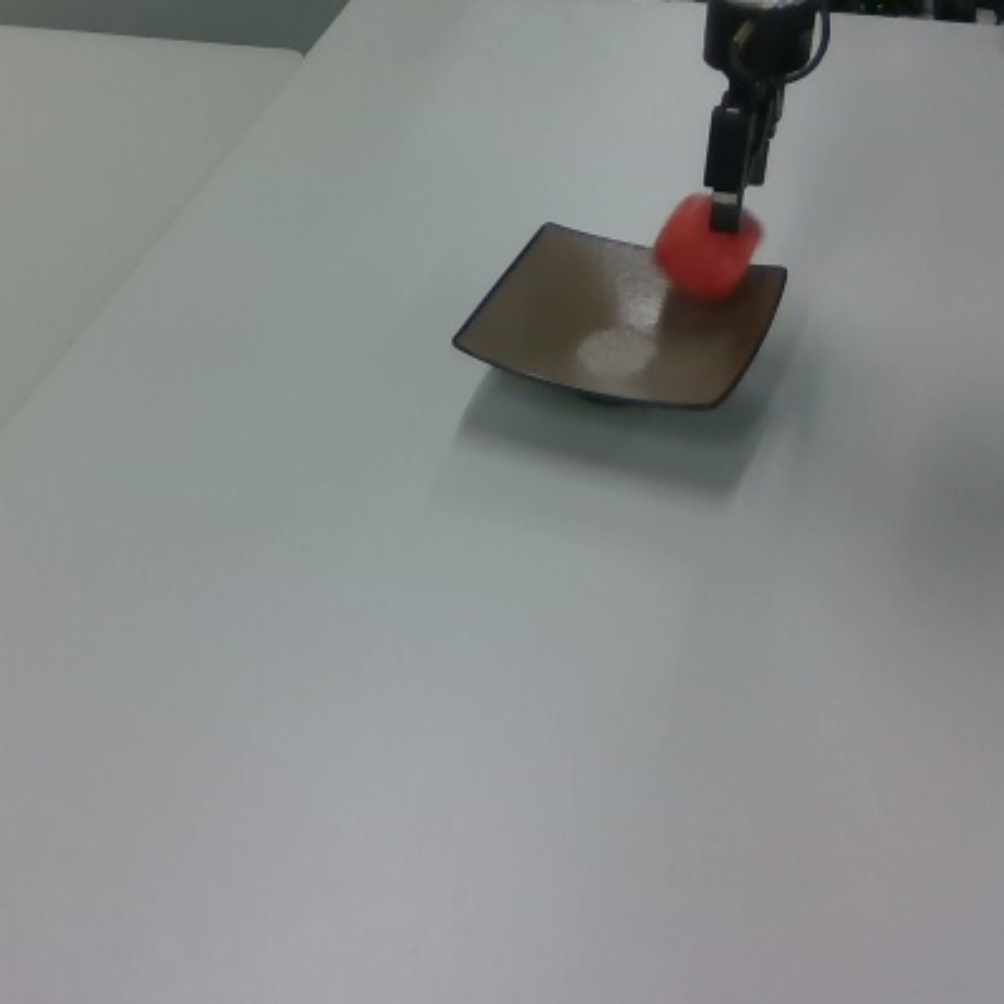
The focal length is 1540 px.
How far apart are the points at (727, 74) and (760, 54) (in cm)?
2.7
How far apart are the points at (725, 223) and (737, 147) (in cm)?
7.2
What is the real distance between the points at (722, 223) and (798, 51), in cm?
13.3
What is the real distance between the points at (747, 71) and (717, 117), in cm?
3.9
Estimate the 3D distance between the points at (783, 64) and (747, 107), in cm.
3.8
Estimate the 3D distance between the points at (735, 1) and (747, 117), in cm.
8.0
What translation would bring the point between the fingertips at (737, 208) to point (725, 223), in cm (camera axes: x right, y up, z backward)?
-2.2, -1.7, 4.4
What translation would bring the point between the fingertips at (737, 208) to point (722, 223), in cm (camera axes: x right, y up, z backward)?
-2.4, -1.7, 4.4
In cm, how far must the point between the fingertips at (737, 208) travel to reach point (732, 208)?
5.9
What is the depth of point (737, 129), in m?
1.081
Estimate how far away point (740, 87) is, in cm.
109.6
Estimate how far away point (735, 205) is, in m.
1.128
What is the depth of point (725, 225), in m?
1.140
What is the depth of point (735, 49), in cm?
108.5
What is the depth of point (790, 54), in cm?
108.2
